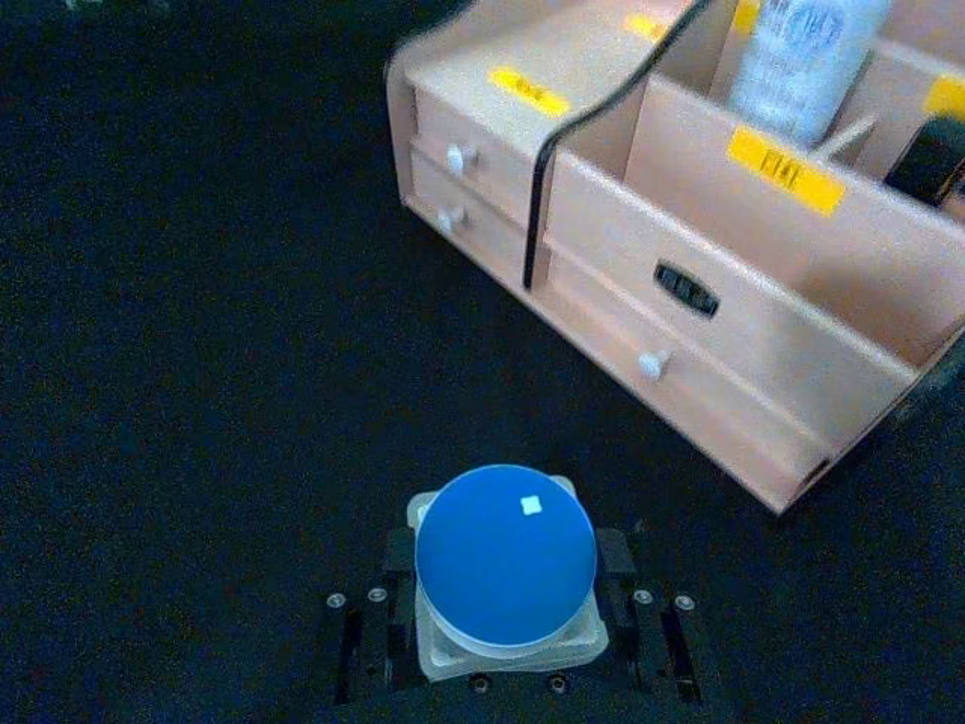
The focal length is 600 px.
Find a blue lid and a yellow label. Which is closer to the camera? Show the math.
Blue lid: pixel (504, 542), depth ≈ 15.0 cm
Yellow label: pixel (762, 157), depth ≈ 24.2 cm
Compare the depths: 15.0 < 24.2
Closer to the camera: blue lid
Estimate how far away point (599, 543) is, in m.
0.150
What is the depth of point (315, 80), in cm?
46.0
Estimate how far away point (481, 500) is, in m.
0.156
